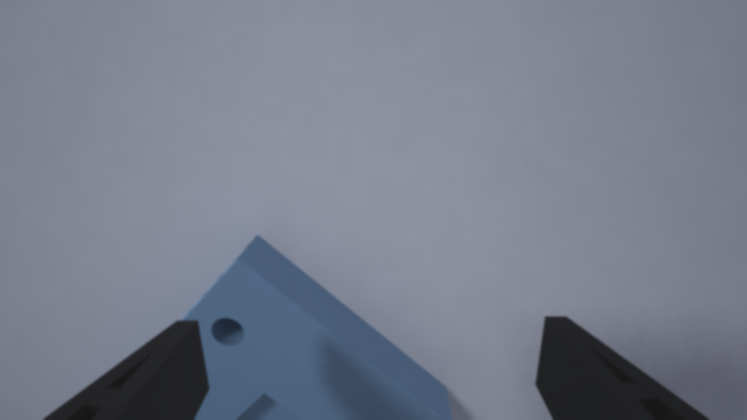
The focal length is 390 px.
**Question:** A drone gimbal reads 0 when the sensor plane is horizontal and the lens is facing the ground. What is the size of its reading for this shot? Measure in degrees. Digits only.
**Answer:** 19

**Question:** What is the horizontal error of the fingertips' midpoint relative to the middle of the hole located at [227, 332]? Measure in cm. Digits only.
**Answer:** 5.0

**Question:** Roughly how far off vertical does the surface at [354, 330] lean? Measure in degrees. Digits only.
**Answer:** 0

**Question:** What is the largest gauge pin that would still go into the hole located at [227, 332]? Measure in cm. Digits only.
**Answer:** 1.0

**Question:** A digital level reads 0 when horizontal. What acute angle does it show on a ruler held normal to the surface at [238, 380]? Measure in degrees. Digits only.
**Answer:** 90

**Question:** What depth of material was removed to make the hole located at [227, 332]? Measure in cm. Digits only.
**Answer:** 0.9

